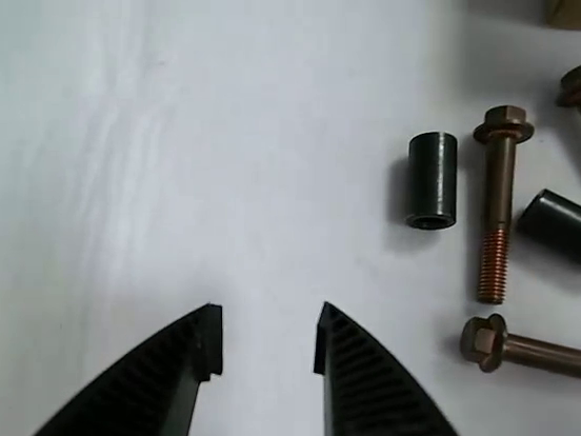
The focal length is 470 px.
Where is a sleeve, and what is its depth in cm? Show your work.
Pixel: (432, 179)
Edge pixels: (431, 230), (433, 132)
Size in pixels = √((433 - 431)² + (230 - 132)²) = 98 px
Physical size ≈ 3.7 cm
Distance = focal length × physical size / size in pixels = 470 × 3.7 / 98 = 17.7 cm
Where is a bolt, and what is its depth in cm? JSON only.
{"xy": [497, 200], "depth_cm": 17.6}
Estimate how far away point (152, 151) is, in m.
0.224
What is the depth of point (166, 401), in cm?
9.6
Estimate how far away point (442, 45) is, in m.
0.215
